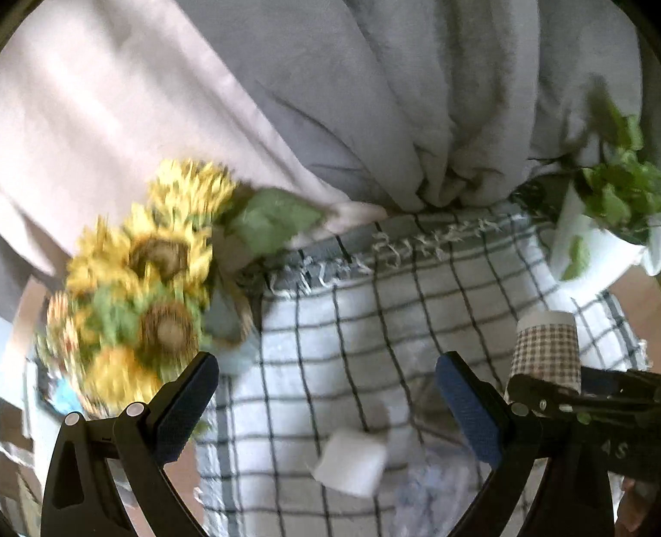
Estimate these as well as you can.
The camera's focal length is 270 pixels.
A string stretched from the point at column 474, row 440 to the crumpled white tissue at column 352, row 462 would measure 190 millimeters.
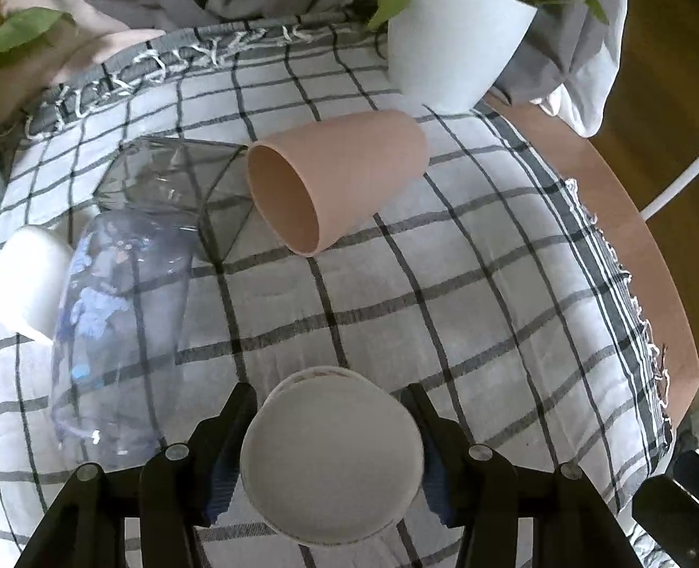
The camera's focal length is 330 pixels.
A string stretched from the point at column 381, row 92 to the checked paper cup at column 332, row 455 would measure 337 millimeters.
